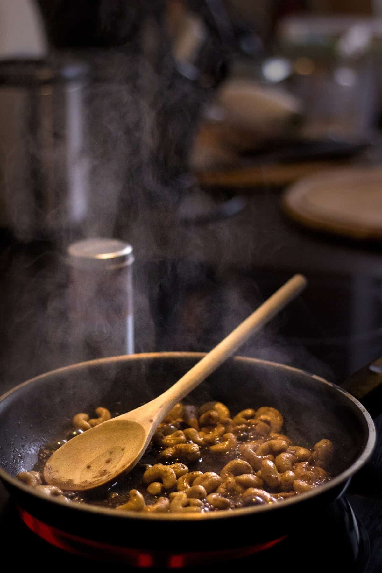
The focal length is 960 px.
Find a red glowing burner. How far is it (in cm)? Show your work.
Position in the image: (130, 552)
Opposite edges: (24, 522), (283, 538)
Size in the image = sqrt((283 - 24)^2 + (538 - 522)^2) = 259 px
True size ≈ 16.6 cm
Depth = focal length * true size / size in the image = 960 * 16.6 / 259 = 61.5 cm
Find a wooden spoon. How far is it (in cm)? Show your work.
Position in the image: (142, 421)
Opposite edges: (57, 485), (305, 281)
Size in the image = sqrt((305 - 57)^2 + (485 - 281)^2) = 321 px
True size ≈ 23.5 cm
Depth = focal length * true size / size in the image = 960 * 23.5 / 321 = 70.3 cm
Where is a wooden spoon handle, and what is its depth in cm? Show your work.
Position in the image: (232, 342)
Opposite edges: (159, 408), (304, 277)
Size in the image = sqrt((304 - 159)^2 + (408 - 277)^2) = 195 px
True size ≈ 15.5 cm
Depth = focal length * true size / size in the image = 960 * 15.5 / 195 = 76.3 cm
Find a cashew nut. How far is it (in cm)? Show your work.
Position in the image: (182, 452)
Opposite edges: (161, 453), (200, 451)
Size in the image = sqrt((200 - 161)^2 + (453 - 451)^2) = 39 px
True size ≈ 2.9 cm
Depth = focal length * true size / size in the image = 960 * 2.9 / 39 = 71.4 cm
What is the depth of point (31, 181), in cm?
113.1
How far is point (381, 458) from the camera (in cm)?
74.9
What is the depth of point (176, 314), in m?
0.981
